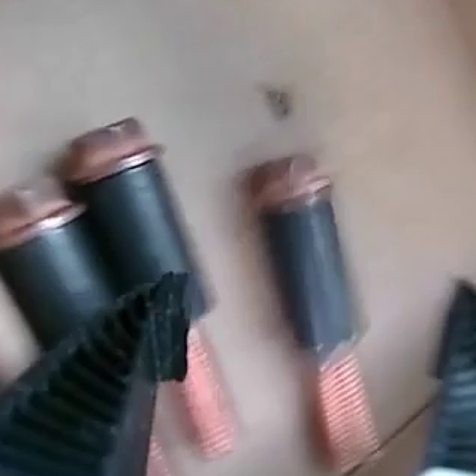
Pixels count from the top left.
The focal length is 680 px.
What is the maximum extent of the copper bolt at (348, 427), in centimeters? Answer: Roughly 2.9 cm at its longest.
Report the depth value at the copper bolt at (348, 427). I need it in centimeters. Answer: Estimated at 18.2 cm.
